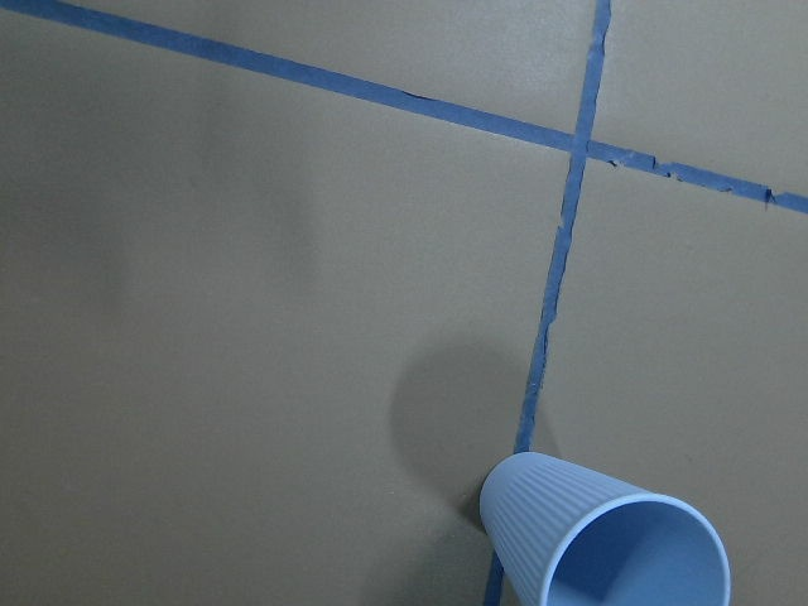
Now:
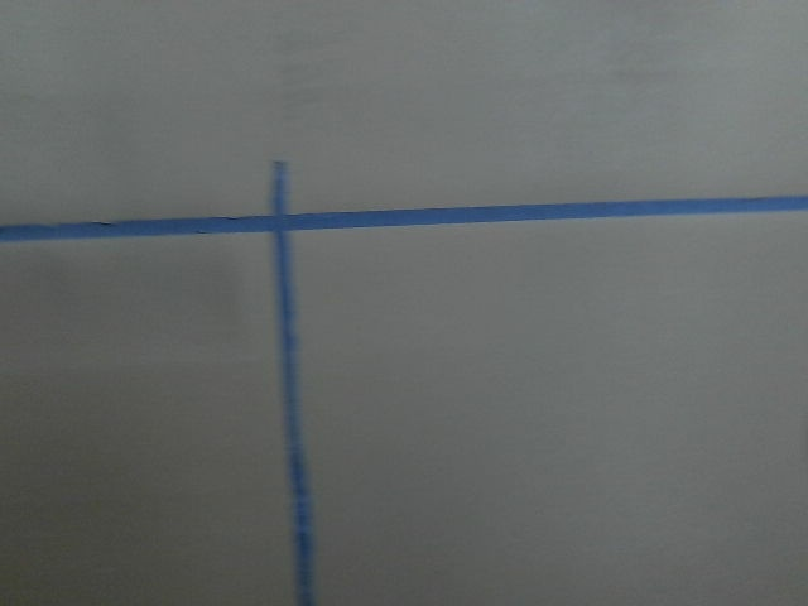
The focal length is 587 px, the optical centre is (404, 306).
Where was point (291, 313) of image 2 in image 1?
out of view
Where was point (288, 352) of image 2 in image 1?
out of view
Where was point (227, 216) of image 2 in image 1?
out of view
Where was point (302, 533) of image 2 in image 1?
out of view
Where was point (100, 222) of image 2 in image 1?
out of view
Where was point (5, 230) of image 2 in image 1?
out of view
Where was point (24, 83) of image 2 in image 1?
out of view
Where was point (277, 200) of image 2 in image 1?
out of view
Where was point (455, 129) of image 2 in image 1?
out of view
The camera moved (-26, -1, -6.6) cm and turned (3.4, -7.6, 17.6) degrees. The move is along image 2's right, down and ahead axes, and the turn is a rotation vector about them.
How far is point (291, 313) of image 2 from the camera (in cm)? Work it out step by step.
In image 1: out of view, so can't triangulate
Estimated depth: about 35.8 cm
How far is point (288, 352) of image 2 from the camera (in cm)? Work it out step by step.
In image 1: out of view, so can't triangulate
Estimated depth: about 35.7 cm
